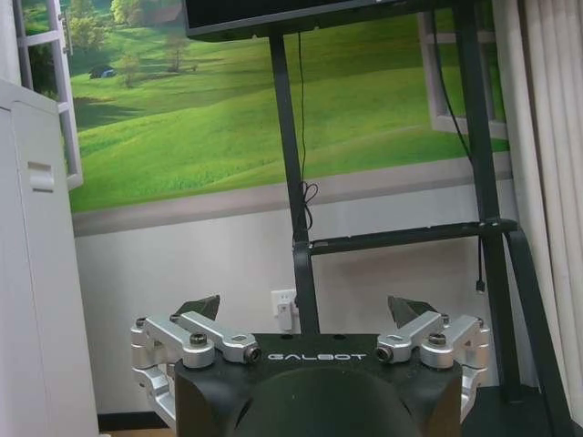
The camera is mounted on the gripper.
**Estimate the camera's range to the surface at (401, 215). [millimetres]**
Depth: 1097mm.

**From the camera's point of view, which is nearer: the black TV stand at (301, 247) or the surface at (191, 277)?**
The black TV stand at (301, 247) is nearer the lens.

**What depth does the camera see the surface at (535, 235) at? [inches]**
The camera is 36.4in from the surface at (535, 235).

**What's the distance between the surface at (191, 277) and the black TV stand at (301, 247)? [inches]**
Somewhere around 17.9in.

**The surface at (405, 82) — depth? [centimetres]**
Depth: 108.0cm.

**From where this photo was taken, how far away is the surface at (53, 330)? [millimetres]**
Around 858mm.

